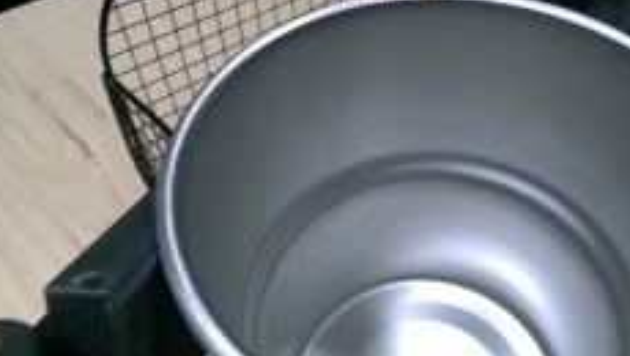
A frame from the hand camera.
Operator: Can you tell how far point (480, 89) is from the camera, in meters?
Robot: 0.092 meters, roughly.
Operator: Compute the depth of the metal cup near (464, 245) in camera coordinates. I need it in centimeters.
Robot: Roughly 11.1 centimeters from the viewpoint.
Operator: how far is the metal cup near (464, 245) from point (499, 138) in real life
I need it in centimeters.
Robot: I get 2.4 centimeters.
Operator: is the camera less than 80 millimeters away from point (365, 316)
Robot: no
